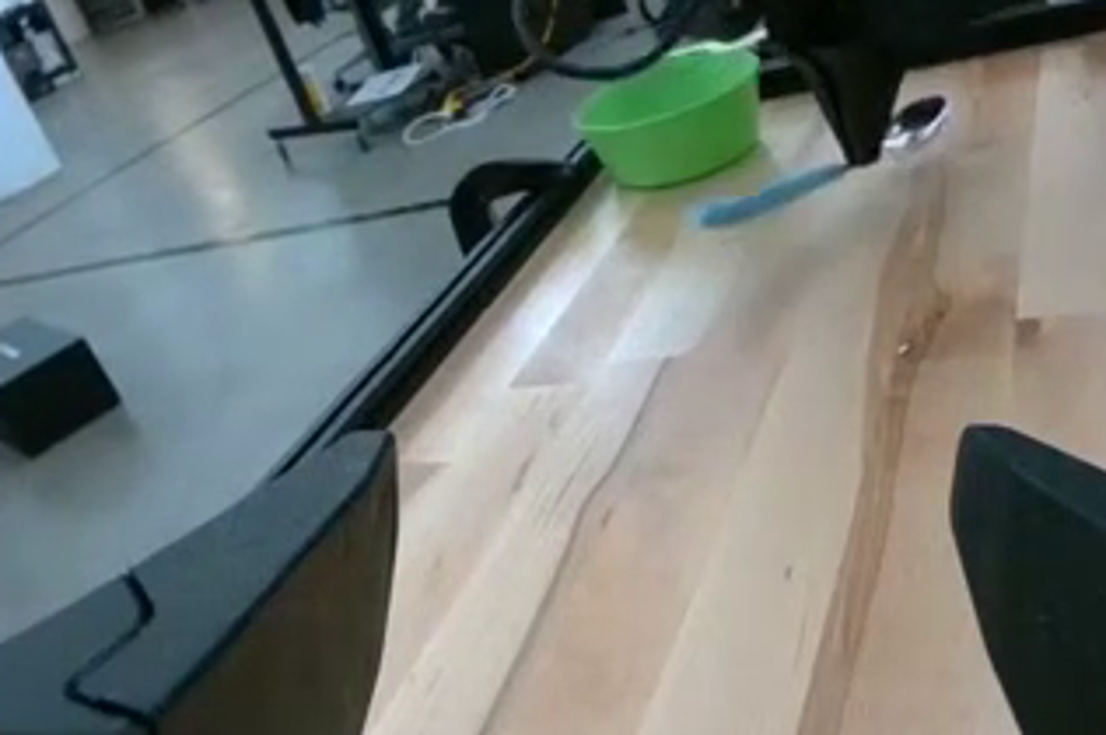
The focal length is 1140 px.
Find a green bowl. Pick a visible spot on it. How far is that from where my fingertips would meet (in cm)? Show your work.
Where the fingertips would meet: pixel (678, 475), depth ≈ 11.0 cm
Green bowl: pixel (673, 117), depth ≈ 68.0 cm
Forward = object depth - fingertip depth = 68.0 - 11.0 = 57.0 cm
Right of the fingertips ≈ 5.0 cm
Down from the fingertips ≈ -11.5 cm
Distance = √(forward² + right² + down²) = √(57.0² + 5.0² + (-11.5)²) = 58.4 cm
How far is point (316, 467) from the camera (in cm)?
9.6
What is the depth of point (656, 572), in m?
0.37
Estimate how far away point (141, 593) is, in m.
0.07
